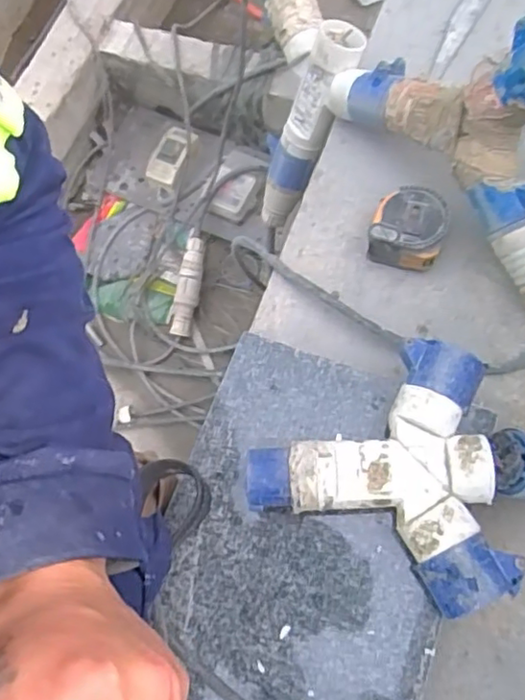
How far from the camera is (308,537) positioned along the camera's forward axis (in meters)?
0.473

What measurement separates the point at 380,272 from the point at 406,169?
10.2 cm

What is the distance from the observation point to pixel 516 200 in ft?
1.613

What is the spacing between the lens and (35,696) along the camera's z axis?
21.0cm

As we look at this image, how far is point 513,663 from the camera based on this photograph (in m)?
0.461

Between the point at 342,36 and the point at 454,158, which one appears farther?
the point at 342,36

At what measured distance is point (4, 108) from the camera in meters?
0.306

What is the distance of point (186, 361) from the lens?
1.309 m

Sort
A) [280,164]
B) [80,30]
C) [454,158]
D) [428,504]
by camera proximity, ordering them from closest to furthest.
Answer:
[428,504]
[454,158]
[280,164]
[80,30]

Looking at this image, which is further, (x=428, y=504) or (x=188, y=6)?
(x=188, y=6)

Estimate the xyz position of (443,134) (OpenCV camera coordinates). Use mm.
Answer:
(155, -183, 520)

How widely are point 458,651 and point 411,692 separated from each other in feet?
0.193

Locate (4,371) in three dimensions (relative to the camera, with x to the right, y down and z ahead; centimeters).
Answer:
(-12.2, 1.0, 30.1)

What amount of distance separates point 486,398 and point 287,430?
0.172 meters

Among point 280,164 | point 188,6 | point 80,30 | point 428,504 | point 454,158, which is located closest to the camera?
point 428,504

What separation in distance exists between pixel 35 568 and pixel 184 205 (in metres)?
1.172

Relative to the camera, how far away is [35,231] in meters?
0.324

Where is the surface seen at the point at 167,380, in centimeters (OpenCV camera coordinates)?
(-19.6, 6.3, 130.2)

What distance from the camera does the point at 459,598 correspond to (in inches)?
16.01

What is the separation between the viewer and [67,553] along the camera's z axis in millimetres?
266

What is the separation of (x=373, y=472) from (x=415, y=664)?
0.440 feet

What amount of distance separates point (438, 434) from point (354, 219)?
0.773ft
